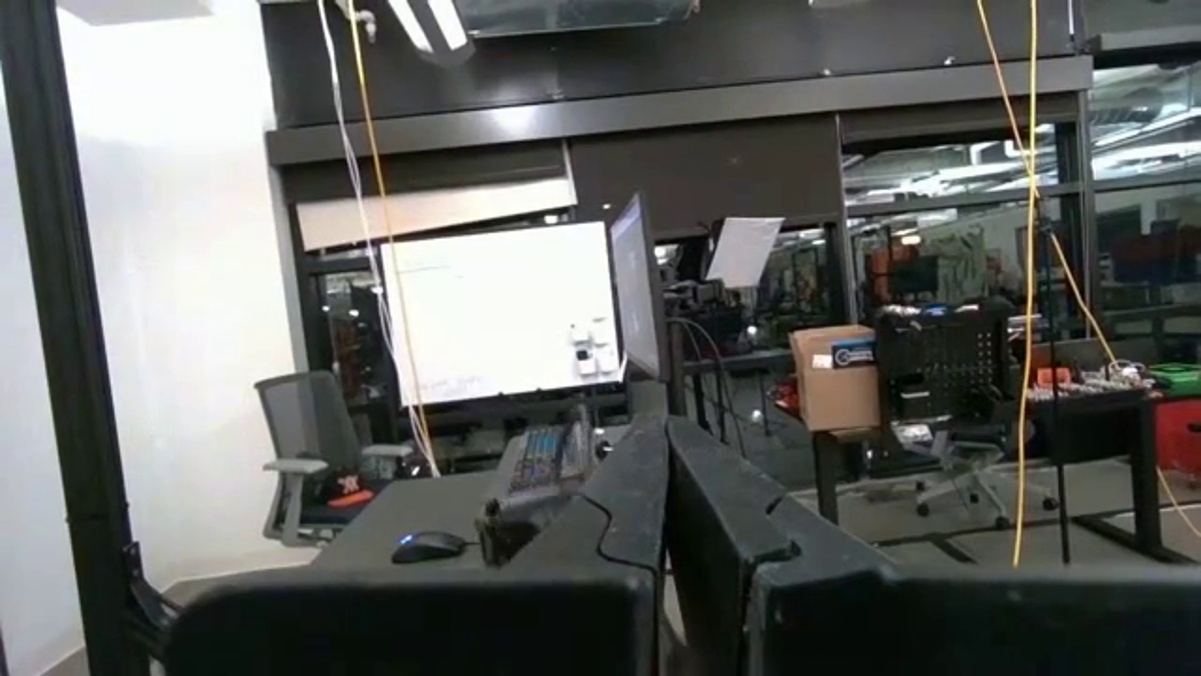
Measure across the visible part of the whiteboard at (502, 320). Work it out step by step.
Real size: about 85.2 cm
Endpoints: (492, 233), (511, 394)
Size in the image = sqrt((511 - 492)^2 + (394 - 233)^2) = 162 px
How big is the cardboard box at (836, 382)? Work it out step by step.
Real size: about 38.6 cm
Endpoints: (831, 327), (841, 429)
Size in the image = sqrt((841 - 831)^2 + (429 - 327)^2) = 102 px
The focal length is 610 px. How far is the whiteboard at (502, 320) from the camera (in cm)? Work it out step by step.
Distance from the camera = focal length * real size / size in the image = 610 * 85.2 / 162 = 320.8 cm
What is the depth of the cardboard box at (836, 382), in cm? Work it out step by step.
Distance from the camera = focal length * real size / size in the image = 610 * 38.6 / 102 = 230.8 cm
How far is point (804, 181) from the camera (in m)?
3.43
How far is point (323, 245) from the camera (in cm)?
347.8
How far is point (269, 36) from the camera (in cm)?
334.8
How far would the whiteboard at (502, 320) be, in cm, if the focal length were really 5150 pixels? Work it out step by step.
Distance from the camera = focal length * real size / size in the image = 5150 * 85.2 / 162 = 2708.5 cm
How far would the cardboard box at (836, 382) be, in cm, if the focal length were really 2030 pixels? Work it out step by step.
Distance from the camera = focal length * real size / size in the image = 2030 * 38.6 / 102 = 768.2 cm
